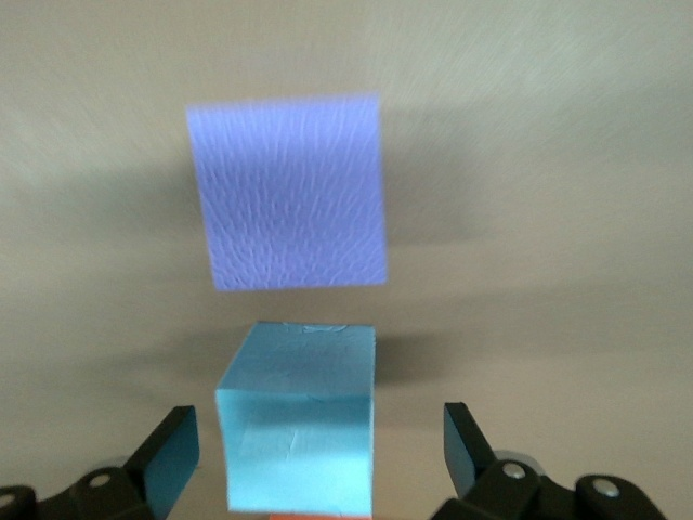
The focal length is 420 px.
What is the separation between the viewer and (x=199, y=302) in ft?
0.683

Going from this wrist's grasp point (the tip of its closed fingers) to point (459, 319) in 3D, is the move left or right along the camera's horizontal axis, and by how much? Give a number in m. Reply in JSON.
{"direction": "right", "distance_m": 0.065}

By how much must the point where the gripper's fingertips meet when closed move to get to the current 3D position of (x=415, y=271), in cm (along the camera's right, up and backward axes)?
(4.2, 5.5, -3.4)

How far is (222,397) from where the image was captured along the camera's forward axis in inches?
5.93

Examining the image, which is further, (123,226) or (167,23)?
(123,226)

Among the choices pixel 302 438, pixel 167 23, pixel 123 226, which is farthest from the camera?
pixel 123 226

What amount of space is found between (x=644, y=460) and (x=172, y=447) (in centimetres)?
23.9

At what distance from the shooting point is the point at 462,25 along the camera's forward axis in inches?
6.57

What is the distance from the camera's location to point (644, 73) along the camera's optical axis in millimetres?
169

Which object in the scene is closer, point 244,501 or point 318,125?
point 244,501

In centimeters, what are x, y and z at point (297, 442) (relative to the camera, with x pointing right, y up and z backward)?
(-1.9, -6.5, -15.1)

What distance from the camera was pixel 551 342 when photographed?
20.6cm

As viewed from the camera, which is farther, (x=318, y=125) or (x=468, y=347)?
(x=468, y=347)

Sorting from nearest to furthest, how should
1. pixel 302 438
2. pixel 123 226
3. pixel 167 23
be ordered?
pixel 302 438, pixel 167 23, pixel 123 226

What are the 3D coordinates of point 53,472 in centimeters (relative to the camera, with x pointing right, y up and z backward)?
(-17.5, -12.5, -24.5)

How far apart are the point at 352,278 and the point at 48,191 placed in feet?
0.489

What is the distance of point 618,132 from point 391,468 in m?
0.201

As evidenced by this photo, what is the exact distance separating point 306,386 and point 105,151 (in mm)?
139

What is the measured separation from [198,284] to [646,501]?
18.5cm

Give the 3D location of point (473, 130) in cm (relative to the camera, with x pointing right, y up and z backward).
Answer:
(5.3, 5.6, -17.8)

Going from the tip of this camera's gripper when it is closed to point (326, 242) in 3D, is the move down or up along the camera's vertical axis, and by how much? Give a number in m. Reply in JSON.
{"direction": "up", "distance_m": 0.069}

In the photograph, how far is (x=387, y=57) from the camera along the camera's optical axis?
0.171 meters

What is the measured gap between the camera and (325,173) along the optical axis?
19.4cm

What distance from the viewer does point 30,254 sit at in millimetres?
205

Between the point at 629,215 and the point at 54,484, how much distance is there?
343mm

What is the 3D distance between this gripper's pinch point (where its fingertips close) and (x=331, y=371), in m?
0.017

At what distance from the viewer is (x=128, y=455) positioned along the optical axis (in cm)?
23.9
